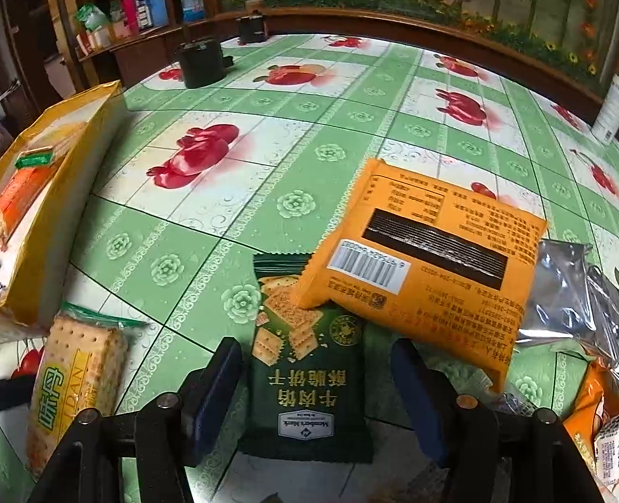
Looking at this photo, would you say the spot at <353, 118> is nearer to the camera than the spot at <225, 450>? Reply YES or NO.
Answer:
NO
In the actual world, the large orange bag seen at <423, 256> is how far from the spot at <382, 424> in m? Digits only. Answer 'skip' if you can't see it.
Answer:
0.070
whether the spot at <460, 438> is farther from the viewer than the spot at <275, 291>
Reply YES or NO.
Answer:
NO
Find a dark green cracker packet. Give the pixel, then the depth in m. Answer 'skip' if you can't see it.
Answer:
<304, 366>, 0.110 meters
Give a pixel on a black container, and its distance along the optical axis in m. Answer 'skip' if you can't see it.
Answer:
<200, 61>, 0.286 meters
